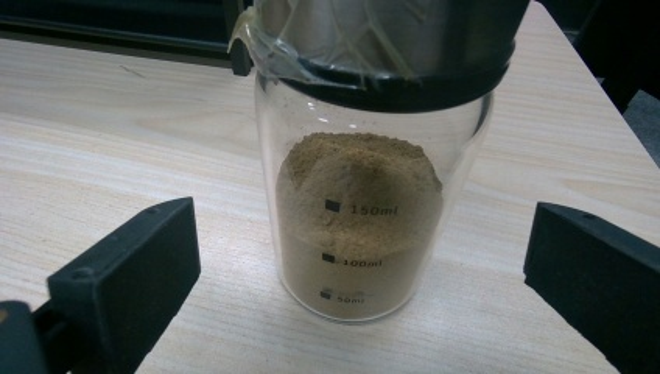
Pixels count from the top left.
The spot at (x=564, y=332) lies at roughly 13.7 centimetres from the camera.
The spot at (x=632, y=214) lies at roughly 18.6 centimetres from the camera.
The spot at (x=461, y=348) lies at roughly 13.1 centimetres from the camera.
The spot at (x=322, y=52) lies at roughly 6.4 centimetres from the camera.
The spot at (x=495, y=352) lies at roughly 13.0 centimetres from the camera.
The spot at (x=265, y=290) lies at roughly 14.5 centimetres from the camera.
